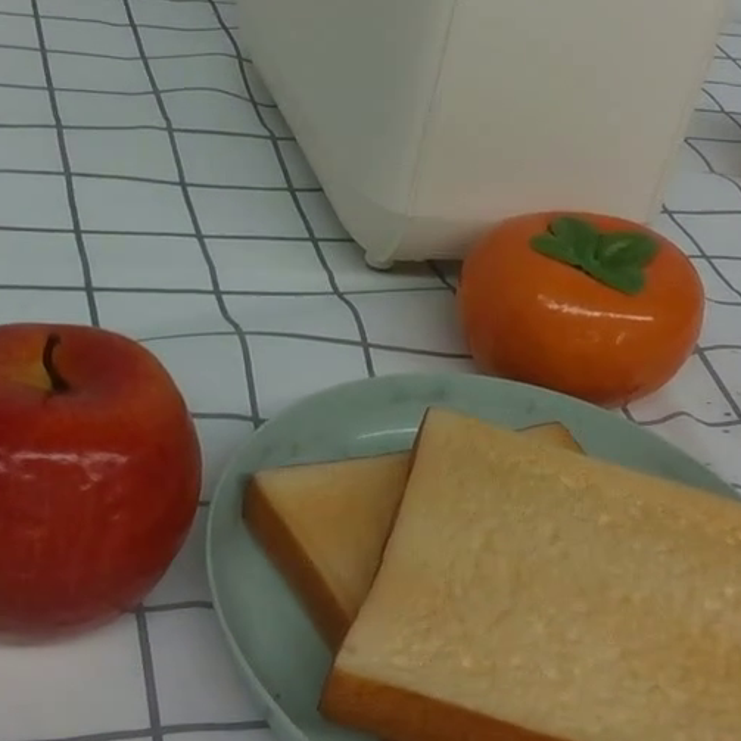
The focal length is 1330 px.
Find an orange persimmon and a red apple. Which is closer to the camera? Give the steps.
Orange persimmon: pixel (581, 302), depth ≈ 45.1 cm
Red apple: pixel (39, 479), depth ≈ 30.5 cm
Compare the depths: 30.5 < 45.1
Closer to the camera: red apple
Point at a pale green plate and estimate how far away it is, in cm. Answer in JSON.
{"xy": [280, 451], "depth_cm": 41.1}
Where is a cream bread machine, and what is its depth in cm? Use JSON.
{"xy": [485, 24], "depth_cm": 44.9}
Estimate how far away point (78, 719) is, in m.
0.327
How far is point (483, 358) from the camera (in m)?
0.474
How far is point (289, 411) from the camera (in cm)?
41.9
